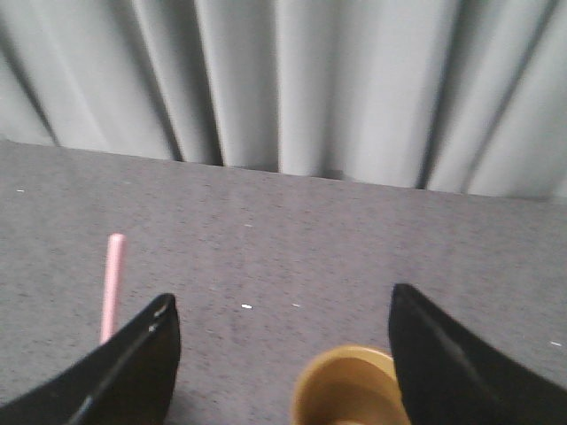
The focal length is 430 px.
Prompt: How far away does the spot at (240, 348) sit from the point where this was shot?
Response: ~420 mm.

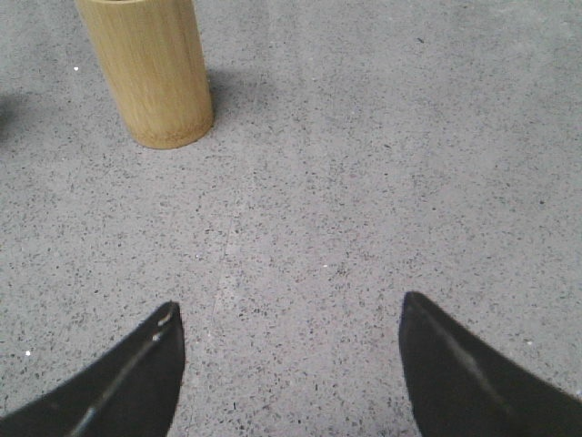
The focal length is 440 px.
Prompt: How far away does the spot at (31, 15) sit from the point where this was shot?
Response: ~538 mm.

